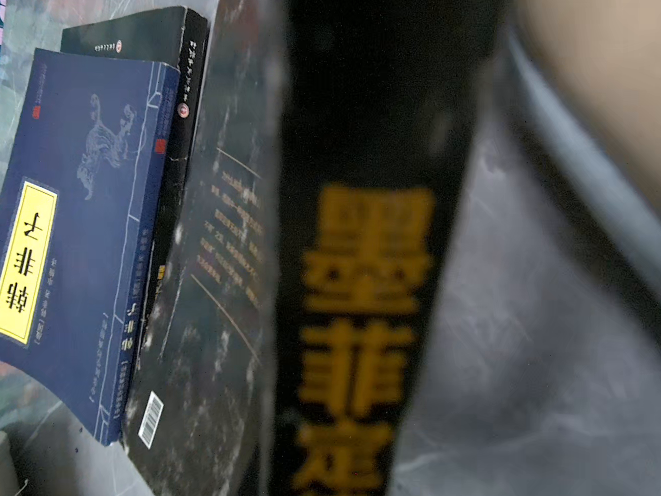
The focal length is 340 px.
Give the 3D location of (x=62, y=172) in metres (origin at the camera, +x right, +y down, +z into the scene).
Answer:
(-0.158, -0.041, 0.184)

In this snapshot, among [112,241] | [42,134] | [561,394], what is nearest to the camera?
[561,394]

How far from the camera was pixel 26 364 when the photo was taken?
194 mm

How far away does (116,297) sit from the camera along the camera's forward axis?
0.527ft

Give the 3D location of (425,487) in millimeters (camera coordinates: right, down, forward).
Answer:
(29, 70, 112)

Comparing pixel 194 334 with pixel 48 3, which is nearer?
pixel 194 334

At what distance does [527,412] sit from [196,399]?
0.119m

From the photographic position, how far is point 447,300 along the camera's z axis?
109mm

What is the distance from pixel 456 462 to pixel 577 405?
1.42 inches

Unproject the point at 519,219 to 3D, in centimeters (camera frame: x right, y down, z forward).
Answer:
(5.1, -0.7, 10.0)

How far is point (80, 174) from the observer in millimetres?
176

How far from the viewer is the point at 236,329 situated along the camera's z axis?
12.8cm

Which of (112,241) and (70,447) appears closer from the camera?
(112,241)

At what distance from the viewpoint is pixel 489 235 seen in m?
0.104

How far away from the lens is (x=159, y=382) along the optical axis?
0.154 m

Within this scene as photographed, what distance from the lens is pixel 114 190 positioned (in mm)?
162

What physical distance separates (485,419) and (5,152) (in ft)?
1.485

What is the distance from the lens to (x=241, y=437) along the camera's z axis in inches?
5.04

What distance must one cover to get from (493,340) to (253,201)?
3.45 inches

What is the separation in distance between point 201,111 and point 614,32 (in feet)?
0.453

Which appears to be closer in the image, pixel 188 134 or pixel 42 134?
pixel 188 134

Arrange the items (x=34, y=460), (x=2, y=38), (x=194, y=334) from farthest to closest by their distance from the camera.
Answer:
(x=2, y=38) > (x=34, y=460) > (x=194, y=334)
